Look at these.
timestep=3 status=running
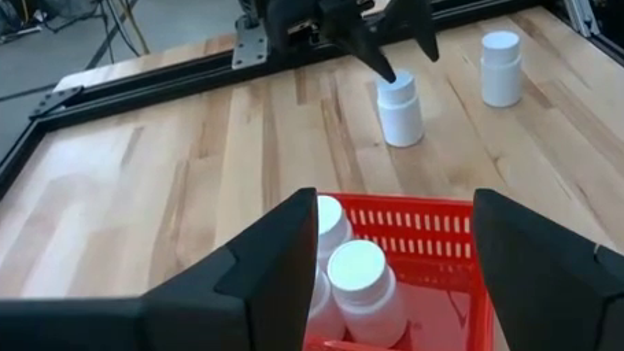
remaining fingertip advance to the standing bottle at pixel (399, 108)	14.3 inches.
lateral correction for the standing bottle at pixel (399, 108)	Right.
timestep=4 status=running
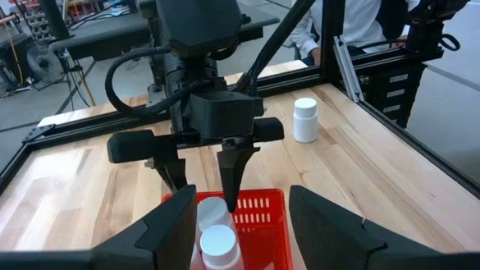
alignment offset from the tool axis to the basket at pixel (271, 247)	Right 2.3 inches, down 7.3 inches.
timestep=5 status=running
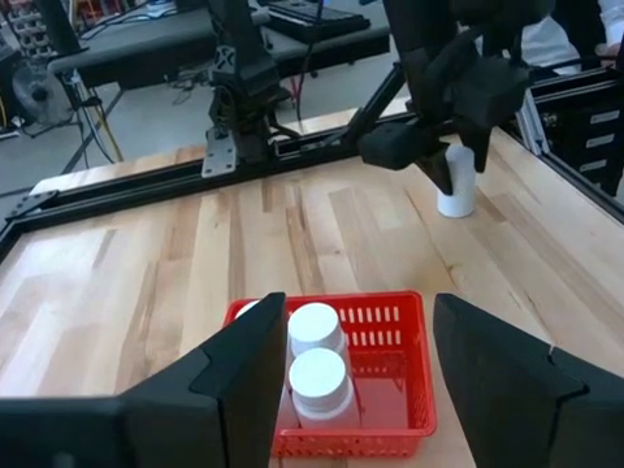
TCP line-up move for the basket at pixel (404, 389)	Right 2.3 inches, down 7.3 inches.
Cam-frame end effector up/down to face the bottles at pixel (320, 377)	Down.
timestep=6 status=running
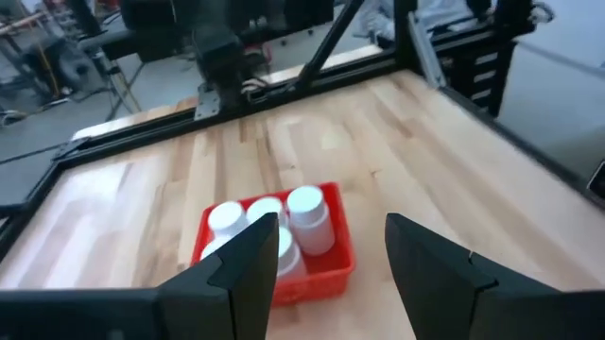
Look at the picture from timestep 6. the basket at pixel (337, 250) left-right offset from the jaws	Right 1.0 inches.
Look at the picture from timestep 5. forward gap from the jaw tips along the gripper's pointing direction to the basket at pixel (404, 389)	7.7 inches.
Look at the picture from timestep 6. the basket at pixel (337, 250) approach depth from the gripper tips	8.0 inches.
